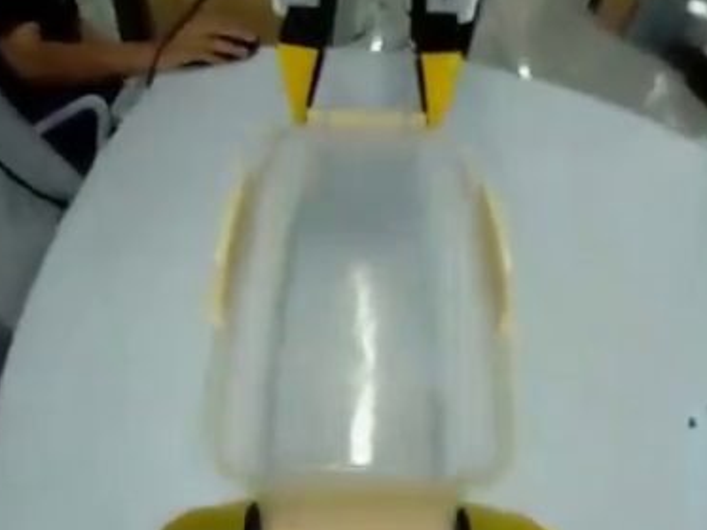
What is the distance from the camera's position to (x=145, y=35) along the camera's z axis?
1.653 m

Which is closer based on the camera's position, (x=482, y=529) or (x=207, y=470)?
(x=482, y=529)

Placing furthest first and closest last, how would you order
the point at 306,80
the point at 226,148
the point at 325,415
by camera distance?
the point at 226,148 > the point at 325,415 > the point at 306,80

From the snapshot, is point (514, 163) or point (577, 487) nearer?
point (577, 487)

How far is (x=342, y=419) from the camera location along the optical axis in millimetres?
226

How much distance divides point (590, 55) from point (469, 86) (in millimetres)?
3282

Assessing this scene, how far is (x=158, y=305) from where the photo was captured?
0.894ft

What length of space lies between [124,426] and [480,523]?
0.767 ft

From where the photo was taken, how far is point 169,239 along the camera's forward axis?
1.011ft

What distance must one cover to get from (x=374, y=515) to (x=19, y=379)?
0.299 metres

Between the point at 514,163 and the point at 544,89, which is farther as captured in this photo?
the point at 544,89

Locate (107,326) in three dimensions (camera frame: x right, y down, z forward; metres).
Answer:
(-0.186, 0.040, 0.261)

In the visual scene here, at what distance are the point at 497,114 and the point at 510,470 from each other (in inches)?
15.40

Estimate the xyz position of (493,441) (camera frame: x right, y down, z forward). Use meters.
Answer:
(0.090, 0.110, 0.227)

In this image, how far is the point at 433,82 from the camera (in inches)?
7.48

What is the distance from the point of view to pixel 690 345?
0.914ft

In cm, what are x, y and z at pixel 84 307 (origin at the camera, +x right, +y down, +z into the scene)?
(-21.4, 2.6, 26.9)

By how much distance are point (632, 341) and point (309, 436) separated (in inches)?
10.65

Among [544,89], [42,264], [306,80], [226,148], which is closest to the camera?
[306,80]

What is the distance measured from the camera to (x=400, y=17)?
827 millimetres

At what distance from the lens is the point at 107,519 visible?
0.599ft

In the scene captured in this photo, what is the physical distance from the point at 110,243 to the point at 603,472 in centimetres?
43.0

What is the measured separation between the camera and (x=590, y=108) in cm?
49.7
